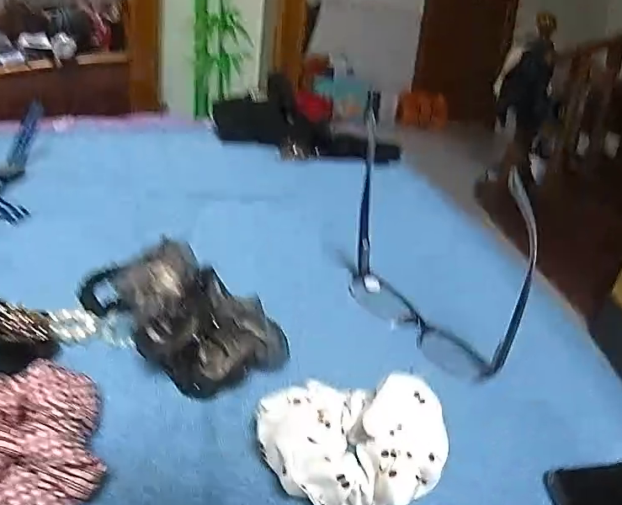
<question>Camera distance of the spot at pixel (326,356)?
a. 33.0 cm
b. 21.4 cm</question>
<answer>a</answer>
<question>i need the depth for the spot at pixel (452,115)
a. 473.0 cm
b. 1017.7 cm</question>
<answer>a</answer>
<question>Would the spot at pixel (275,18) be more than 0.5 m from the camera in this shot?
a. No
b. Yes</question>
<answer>b</answer>
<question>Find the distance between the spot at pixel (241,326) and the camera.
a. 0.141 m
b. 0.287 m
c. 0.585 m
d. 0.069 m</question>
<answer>b</answer>
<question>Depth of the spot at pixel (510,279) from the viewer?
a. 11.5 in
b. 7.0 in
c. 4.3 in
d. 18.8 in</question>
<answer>d</answer>
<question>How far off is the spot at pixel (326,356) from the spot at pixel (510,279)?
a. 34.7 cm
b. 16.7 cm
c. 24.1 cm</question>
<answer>c</answer>
